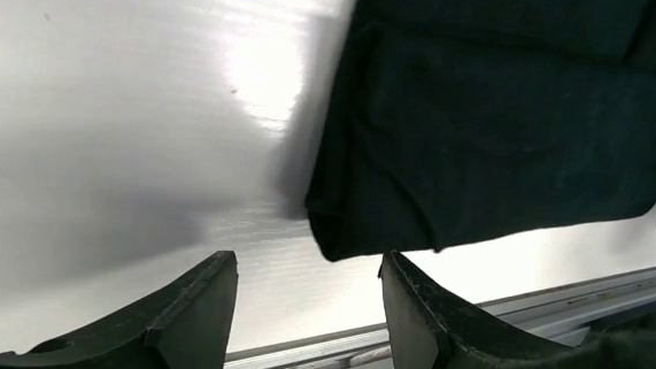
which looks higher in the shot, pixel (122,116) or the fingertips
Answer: In the shot, pixel (122,116) appears higher than the fingertips.
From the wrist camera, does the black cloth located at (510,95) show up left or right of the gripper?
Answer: My answer: right.
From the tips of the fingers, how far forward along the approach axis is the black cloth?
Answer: About 6.1 centimeters along the axis.
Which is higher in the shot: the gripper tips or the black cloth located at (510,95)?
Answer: The black cloth located at (510,95) is higher in the shot.
